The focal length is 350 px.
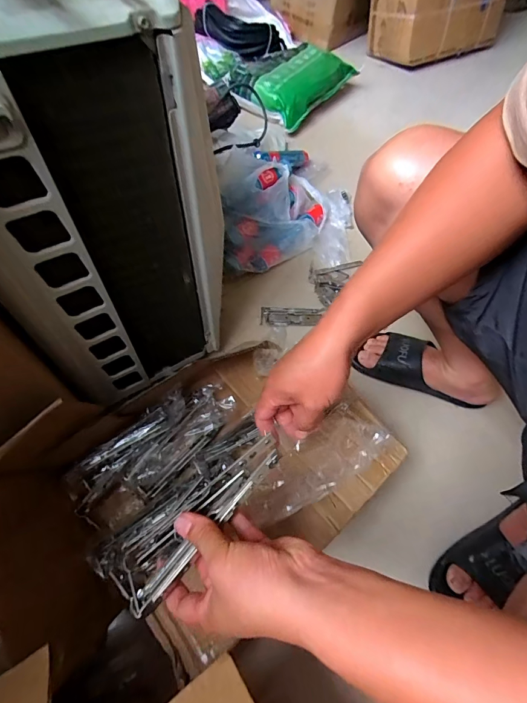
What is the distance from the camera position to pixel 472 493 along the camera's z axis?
25.13 inches

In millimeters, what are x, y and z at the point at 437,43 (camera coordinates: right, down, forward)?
(718, -1265, 1495)

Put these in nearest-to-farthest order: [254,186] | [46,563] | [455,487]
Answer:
[46,563]
[455,487]
[254,186]

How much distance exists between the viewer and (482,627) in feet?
0.694

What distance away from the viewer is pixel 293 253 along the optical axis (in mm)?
891

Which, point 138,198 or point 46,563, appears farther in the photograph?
point 46,563

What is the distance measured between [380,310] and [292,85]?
119.9 centimetres

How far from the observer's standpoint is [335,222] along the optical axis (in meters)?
0.963

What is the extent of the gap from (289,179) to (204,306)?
0.481m

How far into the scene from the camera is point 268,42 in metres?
1.334

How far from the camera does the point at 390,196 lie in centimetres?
40.1

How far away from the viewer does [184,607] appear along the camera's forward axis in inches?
12.05

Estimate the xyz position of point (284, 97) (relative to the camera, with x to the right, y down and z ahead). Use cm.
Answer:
(7.1, -83.4, 119.3)

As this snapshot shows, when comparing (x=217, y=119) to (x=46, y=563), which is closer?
(x=46, y=563)

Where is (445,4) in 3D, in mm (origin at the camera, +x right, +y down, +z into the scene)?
(708, -1346, 1415)

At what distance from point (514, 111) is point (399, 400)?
1.739 feet

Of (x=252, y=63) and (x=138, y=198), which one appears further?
(x=252, y=63)

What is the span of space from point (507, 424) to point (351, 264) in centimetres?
49.0

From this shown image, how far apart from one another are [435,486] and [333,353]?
0.470 m

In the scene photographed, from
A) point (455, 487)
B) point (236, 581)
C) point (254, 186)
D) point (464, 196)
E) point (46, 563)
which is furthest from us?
point (254, 186)

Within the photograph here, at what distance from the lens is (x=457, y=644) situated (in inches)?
8.05

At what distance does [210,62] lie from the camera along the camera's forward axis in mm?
1266

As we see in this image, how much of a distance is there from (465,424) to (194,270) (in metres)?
0.597
